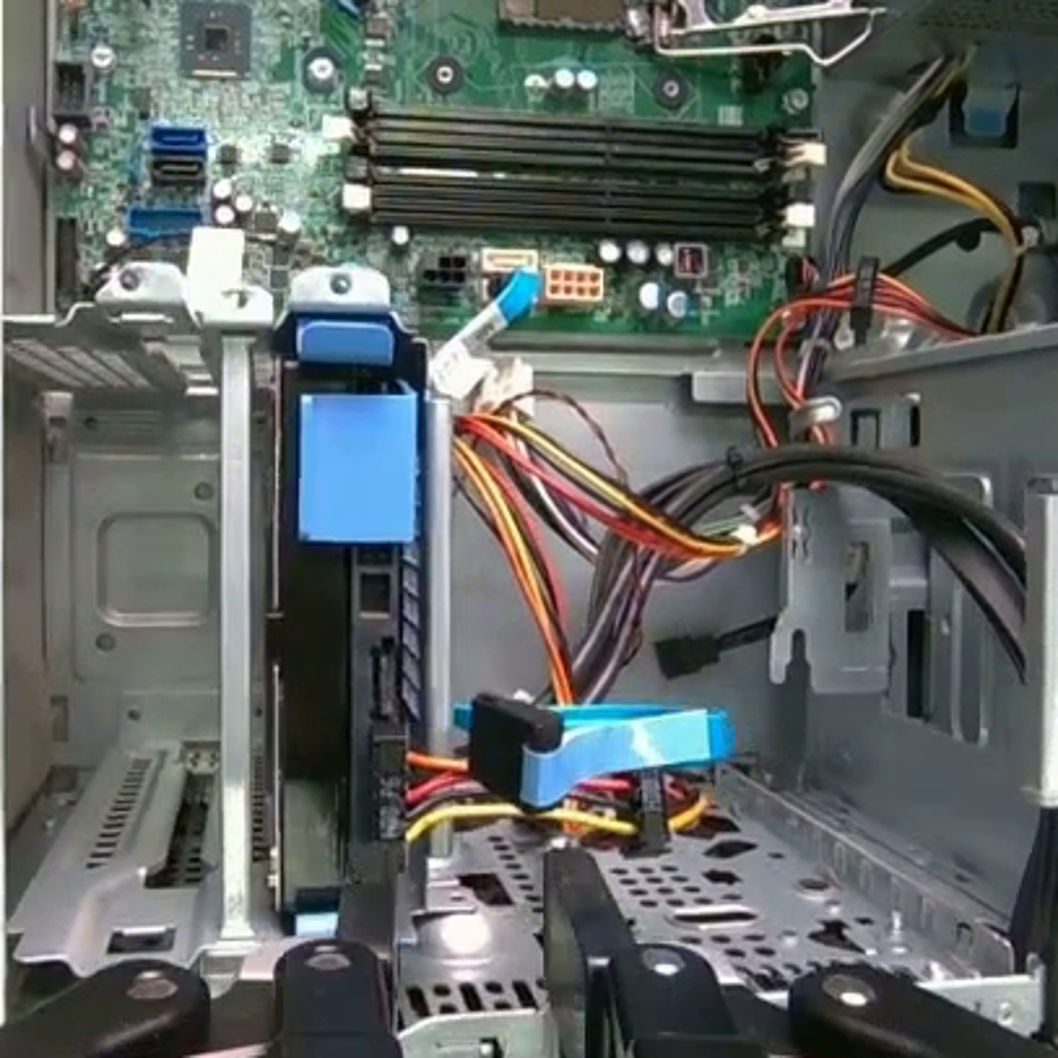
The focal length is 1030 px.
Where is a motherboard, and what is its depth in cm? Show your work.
Position in the image: (375, 61)
Edges: (53, 96), (812, 96)
Size in pixels = 812 - 53 = 759 px
True size ≈ 24.0 cm
Distance from the camera = focal length × true size / size in pixels = 1030 × 24.0 / 759 = 32.6 cm
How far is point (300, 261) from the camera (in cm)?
31.5
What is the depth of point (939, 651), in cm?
34.5
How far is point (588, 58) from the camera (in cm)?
32.8
